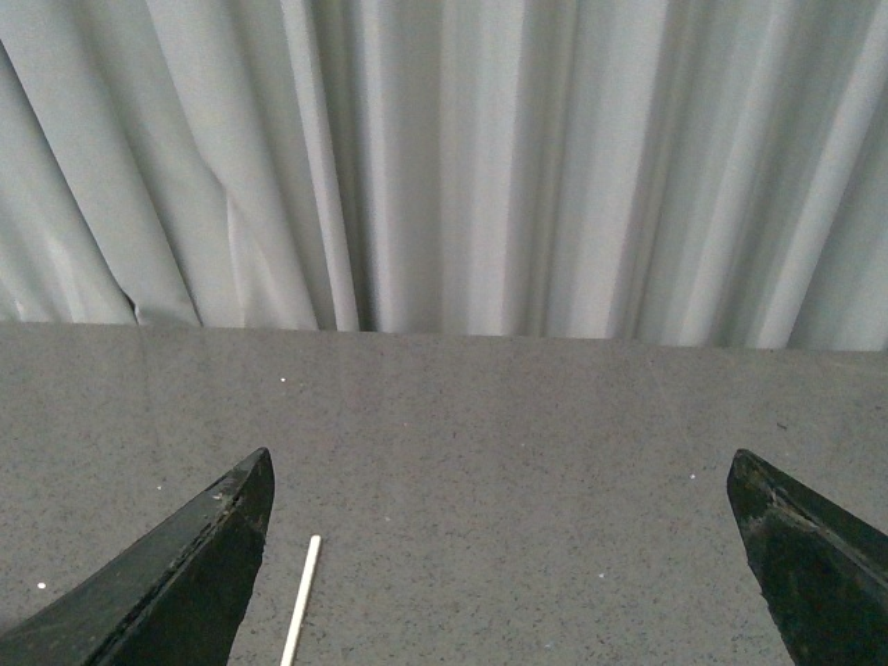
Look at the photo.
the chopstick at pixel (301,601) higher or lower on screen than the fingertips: lower
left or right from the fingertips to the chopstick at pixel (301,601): left
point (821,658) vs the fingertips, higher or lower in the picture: lower
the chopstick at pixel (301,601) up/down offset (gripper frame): 279 mm down
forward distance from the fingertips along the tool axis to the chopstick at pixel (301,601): 163 mm
